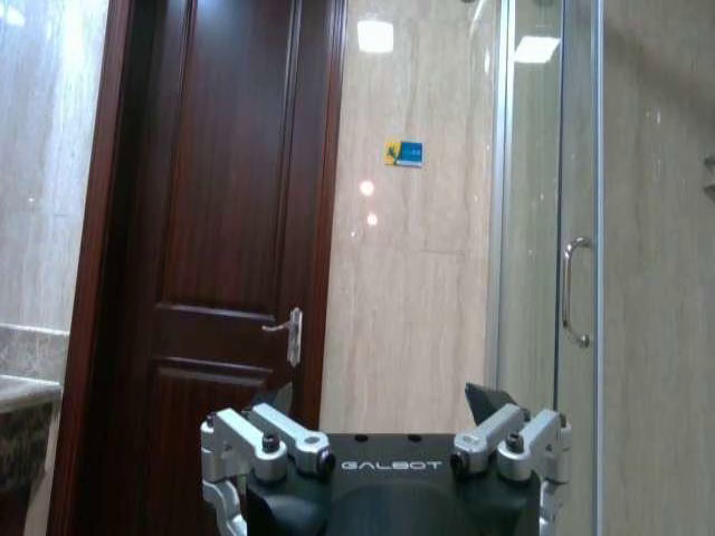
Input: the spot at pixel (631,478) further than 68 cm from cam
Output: Yes.
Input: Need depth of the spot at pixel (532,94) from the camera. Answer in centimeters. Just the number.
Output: 116.4
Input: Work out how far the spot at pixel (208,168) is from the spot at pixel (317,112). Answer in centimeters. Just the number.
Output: 42.9
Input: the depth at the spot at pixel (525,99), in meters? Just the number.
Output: 1.167
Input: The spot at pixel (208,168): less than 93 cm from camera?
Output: No.
